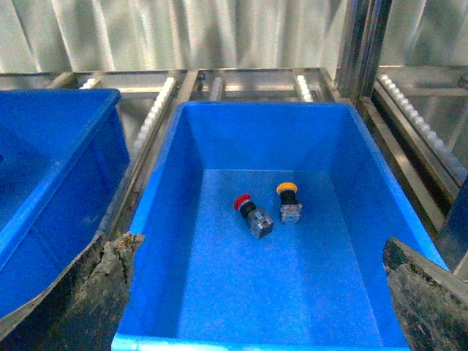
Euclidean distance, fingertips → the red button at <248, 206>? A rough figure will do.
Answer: 44 cm
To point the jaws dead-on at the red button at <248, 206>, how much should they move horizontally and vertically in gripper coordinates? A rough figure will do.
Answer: 2 cm right, then 25 cm down
